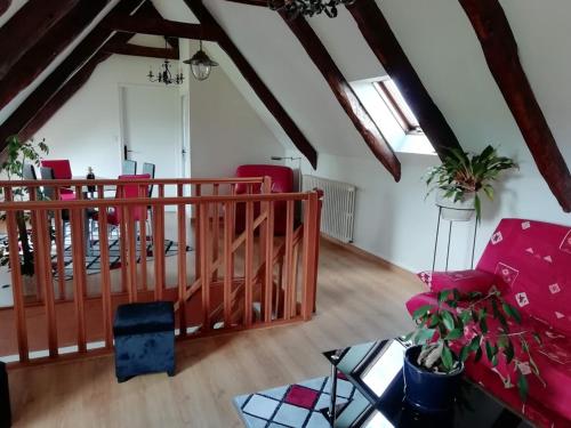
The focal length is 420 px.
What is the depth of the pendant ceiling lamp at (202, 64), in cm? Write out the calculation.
Edge pixels: (192, 55), (208, 77)
Real span ~ 24.6 cm
Span in pixels = sqrt((208 - 192)**2 + (77 - 55)**2) = 27 px
Depth = focal length * real span / span in pixels = 420 * 24.6 / 27 = 382.7 cm
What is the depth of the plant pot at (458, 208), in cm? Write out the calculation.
Edge pixels: (435, 204), (475, 210)
Real span ~ 28.3 cm
Span in pixels = sqrt((475 - 435)**2 + (210 - 204)**2) = 40 px
Depth = focal length * real span / span in pixels = 420 * 28.3 / 40 = 297.1 cm
